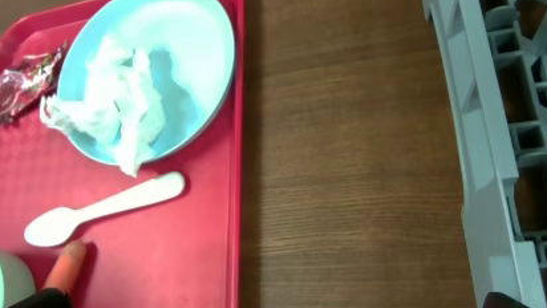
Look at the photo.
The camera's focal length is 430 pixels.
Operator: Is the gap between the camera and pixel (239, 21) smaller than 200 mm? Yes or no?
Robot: no
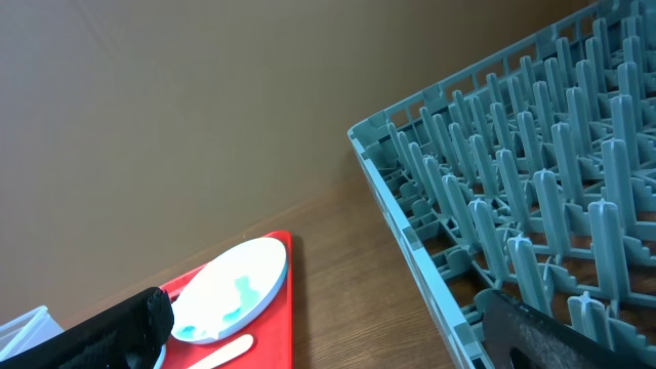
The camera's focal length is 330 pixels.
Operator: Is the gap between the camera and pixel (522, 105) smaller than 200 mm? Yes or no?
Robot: no
